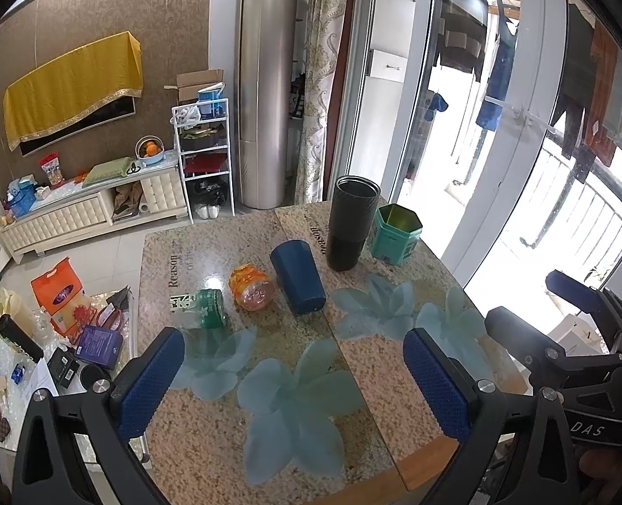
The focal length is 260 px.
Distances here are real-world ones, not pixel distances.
point-to-point distance the point at x=220, y=381–the point at x=506, y=164: 38.5 in
point-to-point distance the point at x=482, y=340–the point at x=148, y=295: 25.6 in
point-to-point distance the point at x=193, y=363–the point at x=367, y=126: 68.1 in
lens-to-point at x=482, y=340 distance: 16.5 in
far object the point at x=148, y=295 vs the point at x=220, y=381: the point at x=148, y=295
